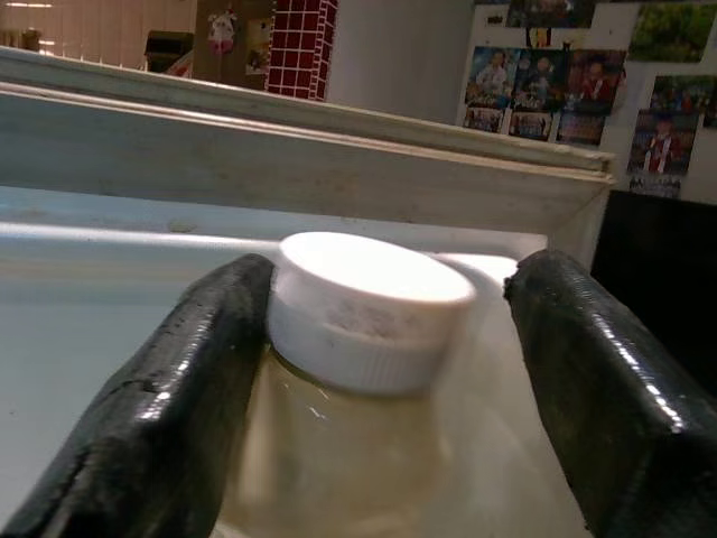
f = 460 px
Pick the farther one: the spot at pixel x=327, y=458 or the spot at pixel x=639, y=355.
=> The spot at pixel x=327, y=458
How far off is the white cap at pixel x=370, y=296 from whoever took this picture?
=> About 79mm
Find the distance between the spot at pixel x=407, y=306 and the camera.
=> About 79mm
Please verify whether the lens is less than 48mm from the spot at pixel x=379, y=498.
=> No
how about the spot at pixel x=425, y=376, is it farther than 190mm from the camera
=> No
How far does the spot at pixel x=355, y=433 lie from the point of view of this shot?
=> About 85mm
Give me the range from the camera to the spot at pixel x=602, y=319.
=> About 68mm
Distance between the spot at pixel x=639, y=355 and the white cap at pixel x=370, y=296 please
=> About 40mm
